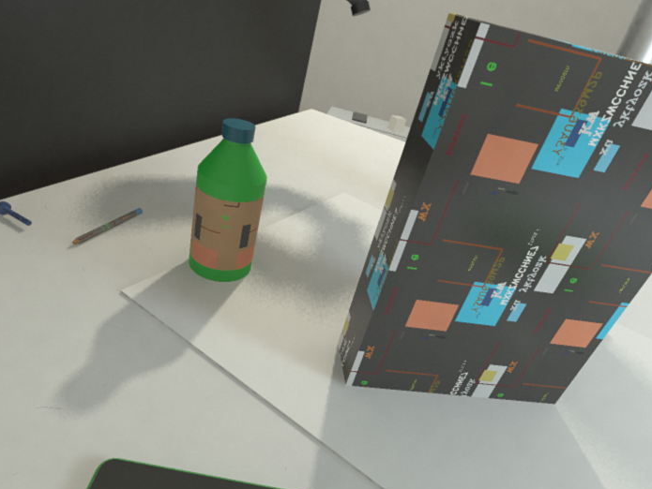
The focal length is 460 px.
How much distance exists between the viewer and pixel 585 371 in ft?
1.610

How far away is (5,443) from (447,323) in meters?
0.318

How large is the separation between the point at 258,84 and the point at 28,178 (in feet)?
1.756

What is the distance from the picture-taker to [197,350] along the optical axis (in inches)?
15.25

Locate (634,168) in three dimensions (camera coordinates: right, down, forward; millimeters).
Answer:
(202, -50, 310)

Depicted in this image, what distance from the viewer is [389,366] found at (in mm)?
383

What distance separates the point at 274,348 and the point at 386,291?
0.127 meters

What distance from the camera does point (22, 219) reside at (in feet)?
1.553

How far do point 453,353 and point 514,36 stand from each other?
0.787 ft

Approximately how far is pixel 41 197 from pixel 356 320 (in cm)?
40.9

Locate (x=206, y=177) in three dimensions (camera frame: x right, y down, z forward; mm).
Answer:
(-110, -62, 422)

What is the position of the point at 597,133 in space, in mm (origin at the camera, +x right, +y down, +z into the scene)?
(168, -69, 294)

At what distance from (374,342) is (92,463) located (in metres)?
0.214

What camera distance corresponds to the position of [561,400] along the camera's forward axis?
44.1 cm

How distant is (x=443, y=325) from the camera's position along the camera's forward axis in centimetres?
36.5

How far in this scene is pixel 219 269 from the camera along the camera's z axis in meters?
0.464

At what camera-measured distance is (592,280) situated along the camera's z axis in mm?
357

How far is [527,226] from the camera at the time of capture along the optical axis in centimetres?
32.5
